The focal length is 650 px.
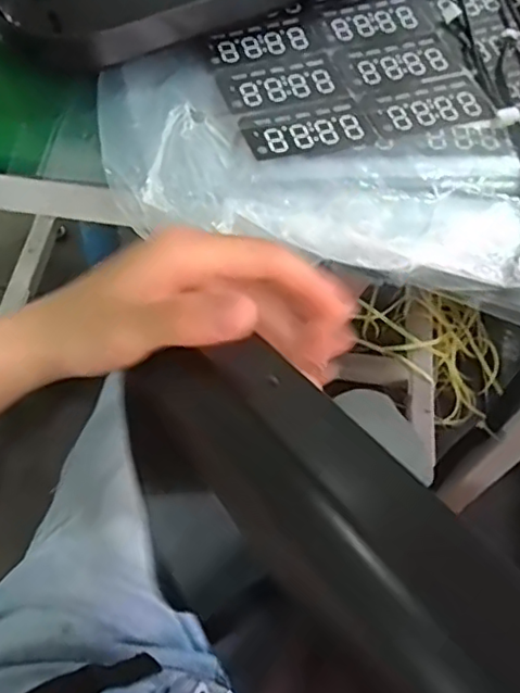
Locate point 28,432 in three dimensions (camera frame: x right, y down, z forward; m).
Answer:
(-0.399, 0.148, 1.121)

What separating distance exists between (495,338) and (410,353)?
0.19 meters

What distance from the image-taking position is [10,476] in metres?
1.10

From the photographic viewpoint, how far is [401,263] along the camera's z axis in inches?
16.30

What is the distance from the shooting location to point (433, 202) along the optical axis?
0.44 m

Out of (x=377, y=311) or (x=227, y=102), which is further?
(x=377, y=311)

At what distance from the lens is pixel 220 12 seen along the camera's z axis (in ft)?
1.56

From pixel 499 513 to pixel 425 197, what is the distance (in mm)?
1071

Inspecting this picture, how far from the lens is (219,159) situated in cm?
43.5

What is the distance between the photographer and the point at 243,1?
1.567 feet

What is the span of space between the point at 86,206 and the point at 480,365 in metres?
0.98

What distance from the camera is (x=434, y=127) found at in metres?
0.47

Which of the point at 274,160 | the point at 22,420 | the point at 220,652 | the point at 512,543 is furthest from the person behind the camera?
the point at 512,543

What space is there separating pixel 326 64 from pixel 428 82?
7.8 cm

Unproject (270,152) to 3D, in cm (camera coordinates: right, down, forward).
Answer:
(0.7, -13.2, 43.8)

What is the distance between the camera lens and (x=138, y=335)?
253 millimetres

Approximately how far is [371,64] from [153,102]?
17.1cm

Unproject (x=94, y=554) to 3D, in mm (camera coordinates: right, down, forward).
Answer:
(-118, 147, 469)

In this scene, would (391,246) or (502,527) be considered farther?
(502,527)

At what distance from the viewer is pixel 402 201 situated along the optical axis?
1.421 ft

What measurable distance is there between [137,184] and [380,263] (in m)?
0.17

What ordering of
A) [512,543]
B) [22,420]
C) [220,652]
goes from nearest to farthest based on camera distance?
[220,652] → [22,420] → [512,543]

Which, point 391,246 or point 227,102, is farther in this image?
point 227,102
